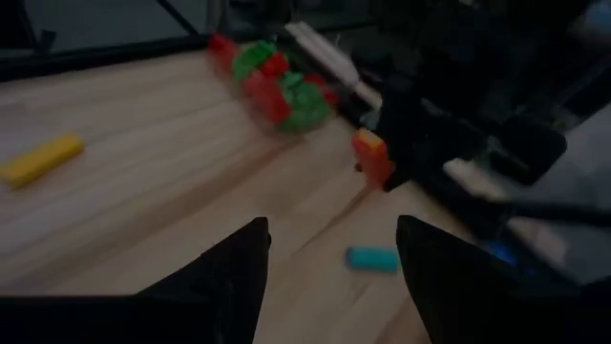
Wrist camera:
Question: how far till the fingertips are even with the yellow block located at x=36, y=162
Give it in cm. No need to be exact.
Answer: 21 cm more.

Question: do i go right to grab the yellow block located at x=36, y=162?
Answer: No

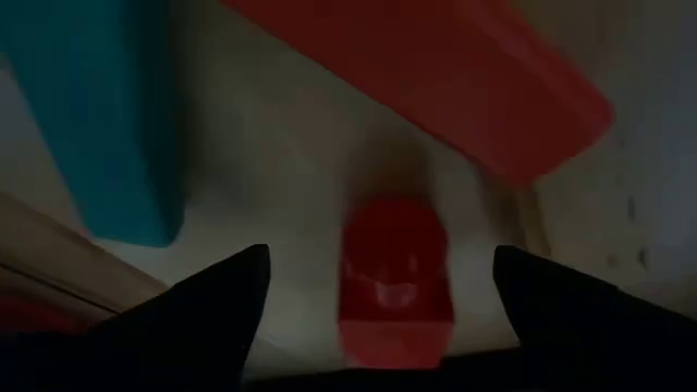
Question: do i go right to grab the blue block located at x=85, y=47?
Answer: No

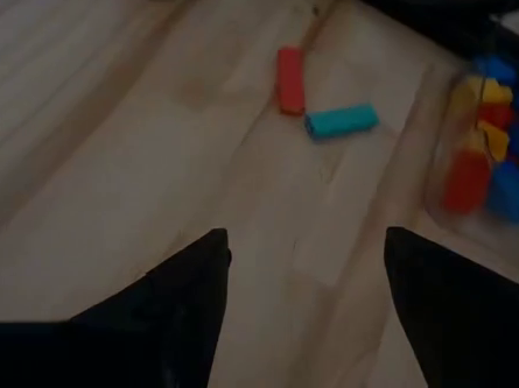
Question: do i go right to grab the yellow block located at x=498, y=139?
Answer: Yes

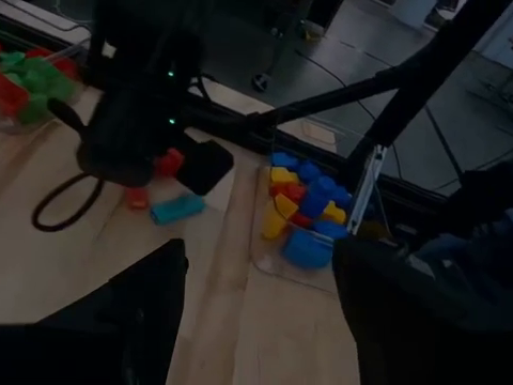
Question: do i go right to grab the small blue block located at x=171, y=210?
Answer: No

